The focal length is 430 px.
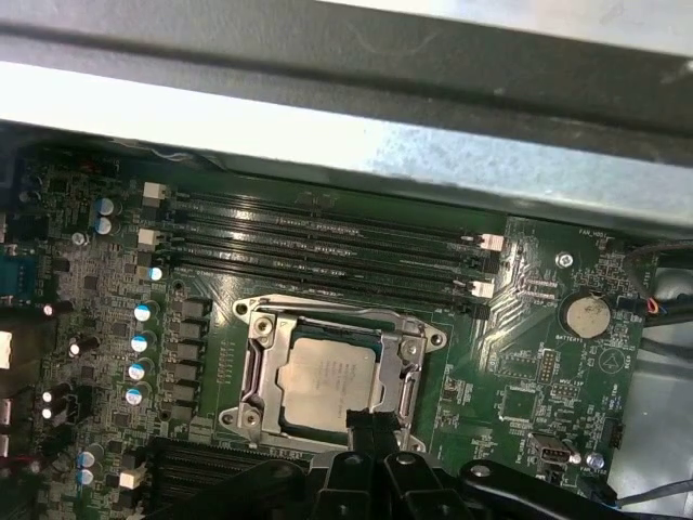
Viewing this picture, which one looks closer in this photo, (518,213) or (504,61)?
(504,61)

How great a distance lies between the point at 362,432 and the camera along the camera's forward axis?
0.455 ft

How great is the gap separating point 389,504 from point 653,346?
18.6 centimetres

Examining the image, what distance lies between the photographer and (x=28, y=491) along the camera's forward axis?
0.221m

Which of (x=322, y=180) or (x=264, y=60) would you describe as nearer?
(x=264, y=60)

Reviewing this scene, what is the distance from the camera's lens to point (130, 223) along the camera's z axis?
0.677 ft

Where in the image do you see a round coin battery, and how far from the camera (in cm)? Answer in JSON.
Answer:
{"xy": [585, 316], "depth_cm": 19.8}

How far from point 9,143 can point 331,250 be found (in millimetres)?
136

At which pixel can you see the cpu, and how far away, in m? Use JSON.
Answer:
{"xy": [326, 379], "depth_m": 0.203}

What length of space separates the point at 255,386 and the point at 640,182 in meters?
0.188

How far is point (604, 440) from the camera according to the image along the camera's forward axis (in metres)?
0.210

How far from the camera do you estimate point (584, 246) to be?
201 mm

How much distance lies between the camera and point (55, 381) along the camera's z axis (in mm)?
215

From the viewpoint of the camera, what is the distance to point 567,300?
0.202 metres

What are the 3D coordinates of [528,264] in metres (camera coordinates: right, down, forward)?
(0.087, 0.000, 0.203)

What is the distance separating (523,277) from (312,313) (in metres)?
0.102

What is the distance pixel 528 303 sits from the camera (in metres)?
0.205

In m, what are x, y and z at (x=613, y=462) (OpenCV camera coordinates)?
(0.142, 0.105, 0.225)
